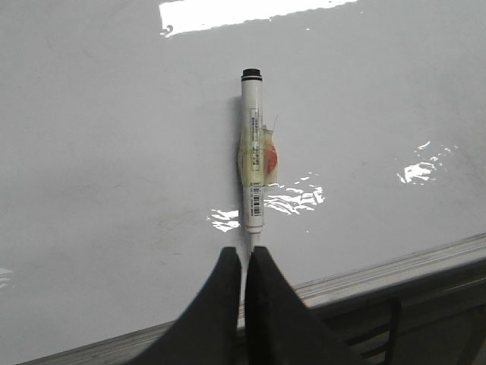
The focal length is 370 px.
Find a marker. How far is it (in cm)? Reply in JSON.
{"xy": [252, 171], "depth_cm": 26.2}
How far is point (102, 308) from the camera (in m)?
0.263
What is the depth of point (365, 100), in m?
0.305
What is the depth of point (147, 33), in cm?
28.2
